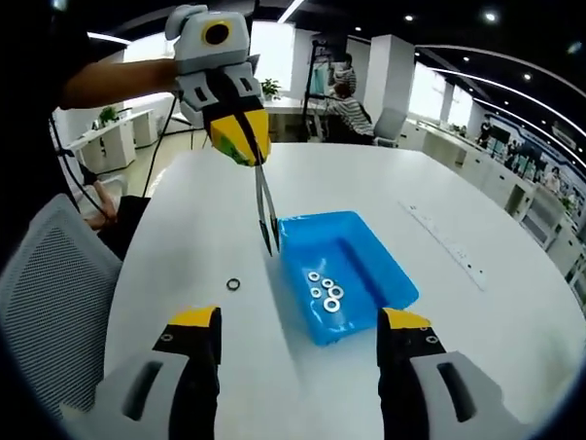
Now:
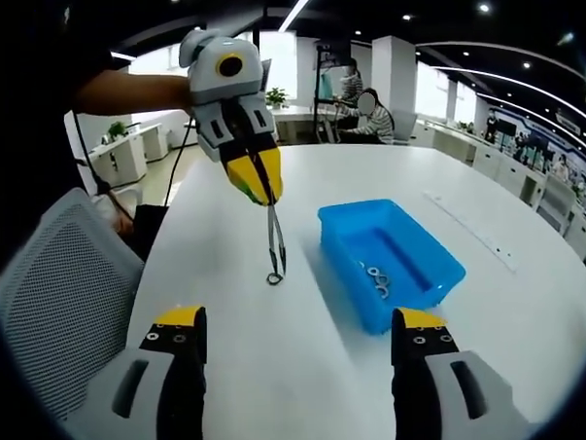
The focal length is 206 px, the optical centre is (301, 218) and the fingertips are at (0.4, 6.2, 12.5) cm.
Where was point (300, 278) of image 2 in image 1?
[256, 286]
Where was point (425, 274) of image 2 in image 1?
[381, 288]
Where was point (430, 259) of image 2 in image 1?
[386, 275]
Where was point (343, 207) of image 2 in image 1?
[304, 219]
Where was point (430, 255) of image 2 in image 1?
[386, 272]
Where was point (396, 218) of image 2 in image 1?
[357, 230]
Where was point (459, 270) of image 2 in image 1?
[412, 290]
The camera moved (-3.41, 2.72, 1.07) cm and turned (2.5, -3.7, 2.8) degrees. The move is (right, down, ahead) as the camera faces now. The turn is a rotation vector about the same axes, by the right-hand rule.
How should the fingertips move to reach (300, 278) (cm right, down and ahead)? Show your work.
In image 1: (256, 286)
Lens distortion: too large to triangulate
Depth ≈ 23.6 cm
Right of the camera ≈ -0.1 cm
Down from the camera ≈ 7.1 cm
Offset = (right, down, depth) - fingertips = (-0.1, 7.1, 23.6) - (0.4, 6.2, 12.5) = (-0.5, 0.9, 11.1) cm
Between the fingers? no
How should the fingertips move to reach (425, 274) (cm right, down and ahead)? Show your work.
In image 1: (381, 288)
Lens distortion: too large to triangulate
Depth ≈ 22.3 cm
Right of the camera ≈ 15.9 cm
Down from the camera ≈ 7.1 cm
Offset = (right, down, depth) - fingertips = (15.9, 7.1, 22.3) - (0.4, 6.2, 12.5) = (15.5, 0.9, 9.8) cm
Between the fingers? no
